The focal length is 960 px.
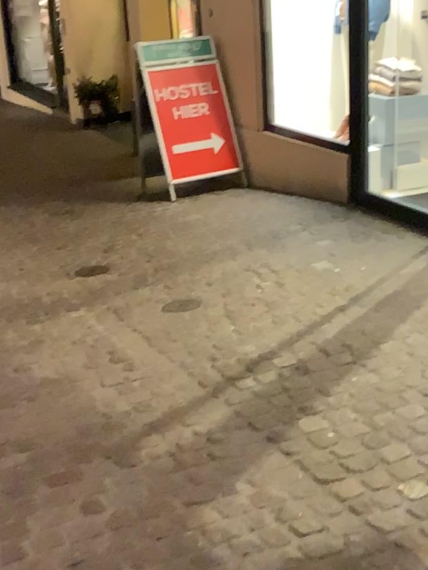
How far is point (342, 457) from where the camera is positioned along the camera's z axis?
9.83 ft

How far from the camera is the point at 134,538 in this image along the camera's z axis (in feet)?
8.66

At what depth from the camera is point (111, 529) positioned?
269 cm

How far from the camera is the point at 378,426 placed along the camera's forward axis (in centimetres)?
319

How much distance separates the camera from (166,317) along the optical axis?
443cm

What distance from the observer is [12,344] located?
425 centimetres
